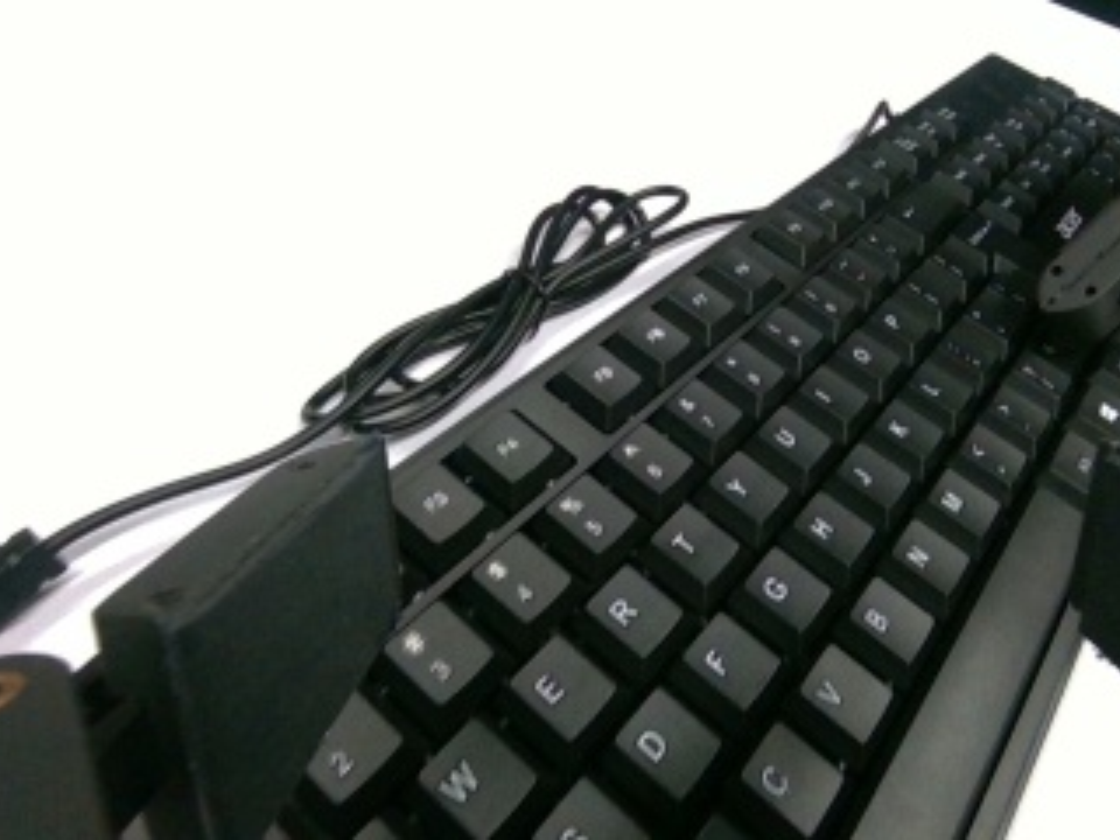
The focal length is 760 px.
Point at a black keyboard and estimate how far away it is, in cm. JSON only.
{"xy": [733, 642], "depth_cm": 13.8}
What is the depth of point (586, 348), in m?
0.181
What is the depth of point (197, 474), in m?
0.151
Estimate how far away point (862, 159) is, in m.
0.258
